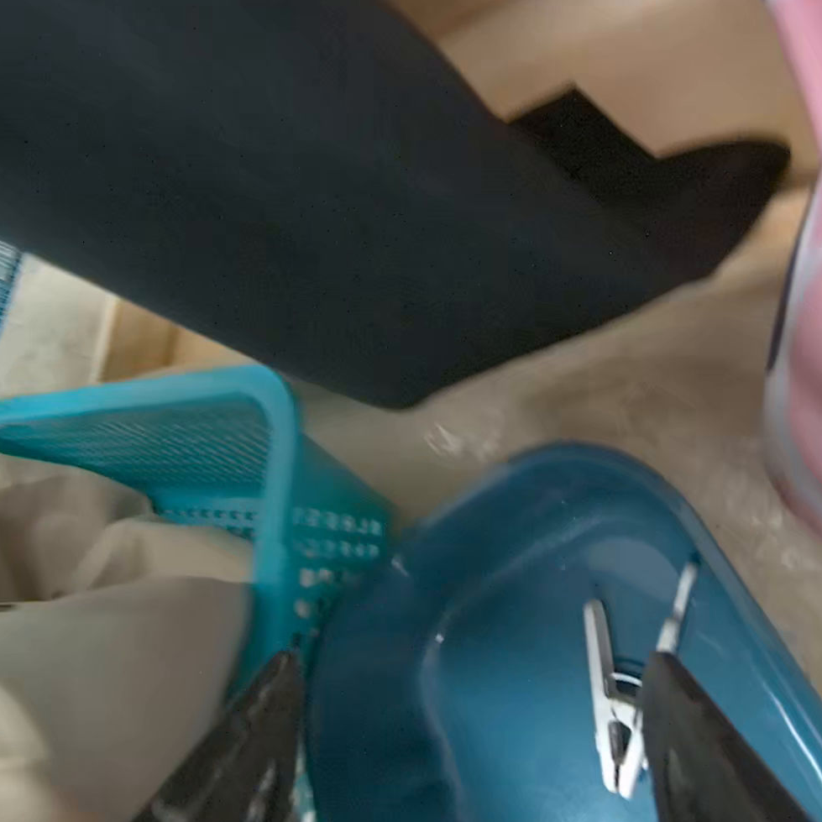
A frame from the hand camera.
* **fingertip-to-loose clothespin seen at <613, 700> displacement:** Right by 5.2 centimetres, down by 11.1 centimetres, forward by 7.7 centimetres.
* **lateral correction for the blue bin seen at <528, 499>:** Right.
* **the blue bin seen at <528, 499> distance along gripper axis:** 11.1 centimetres.
